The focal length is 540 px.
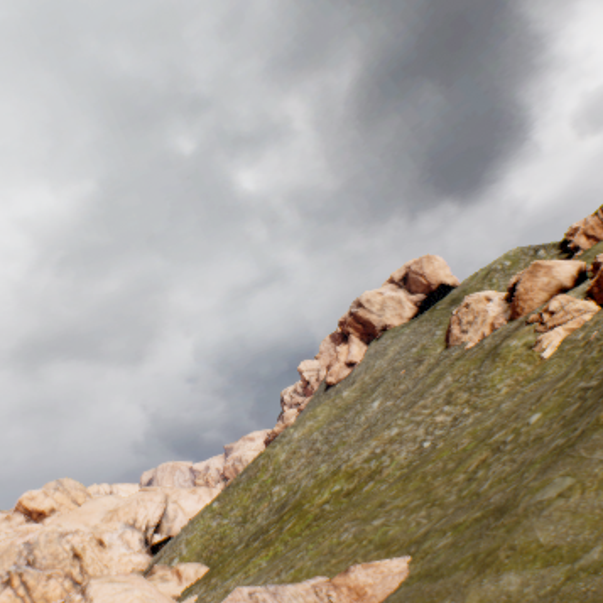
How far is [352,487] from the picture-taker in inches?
1959

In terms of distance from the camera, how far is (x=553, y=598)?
10864mm

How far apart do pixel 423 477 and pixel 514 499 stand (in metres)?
16.7

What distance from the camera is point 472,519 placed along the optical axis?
2058cm

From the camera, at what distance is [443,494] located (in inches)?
1140

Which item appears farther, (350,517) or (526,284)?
(526,284)

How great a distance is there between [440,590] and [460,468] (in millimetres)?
17449

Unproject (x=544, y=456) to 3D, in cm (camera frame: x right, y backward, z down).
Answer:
(818, -2091, 540)

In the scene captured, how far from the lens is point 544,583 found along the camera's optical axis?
1183 cm

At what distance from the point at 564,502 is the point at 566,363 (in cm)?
3247

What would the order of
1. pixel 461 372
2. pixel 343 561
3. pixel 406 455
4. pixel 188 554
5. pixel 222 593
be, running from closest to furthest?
pixel 343 561, pixel 222 593, pixel 406 455, pixel 461 372, pixel 188 554

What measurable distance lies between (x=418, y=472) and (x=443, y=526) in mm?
14252

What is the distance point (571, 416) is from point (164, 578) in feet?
169

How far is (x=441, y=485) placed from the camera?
30.5 meters

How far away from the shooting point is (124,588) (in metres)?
35.2

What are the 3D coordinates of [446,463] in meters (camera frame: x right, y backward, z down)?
(8.15, -34.44, 9.57)

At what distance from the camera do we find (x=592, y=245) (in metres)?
87.1

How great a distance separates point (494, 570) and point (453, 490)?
1543 cm

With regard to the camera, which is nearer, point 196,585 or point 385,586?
point 385,586

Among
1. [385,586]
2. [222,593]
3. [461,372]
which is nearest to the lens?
[385,586]

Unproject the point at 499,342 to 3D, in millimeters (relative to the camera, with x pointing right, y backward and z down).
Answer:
(20629, -63777, 4322)

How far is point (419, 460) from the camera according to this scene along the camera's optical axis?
44605 millimetres
